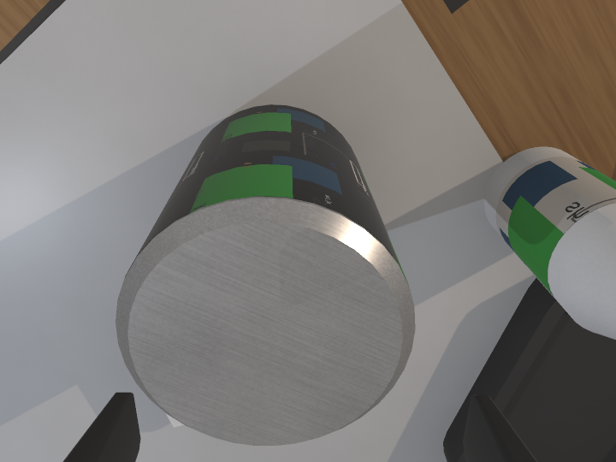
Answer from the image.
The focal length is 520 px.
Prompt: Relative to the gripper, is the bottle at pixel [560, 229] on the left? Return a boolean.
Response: false

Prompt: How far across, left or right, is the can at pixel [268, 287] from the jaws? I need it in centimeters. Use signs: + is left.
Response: 0.8

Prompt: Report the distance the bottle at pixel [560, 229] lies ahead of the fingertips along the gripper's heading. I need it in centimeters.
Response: 7.9

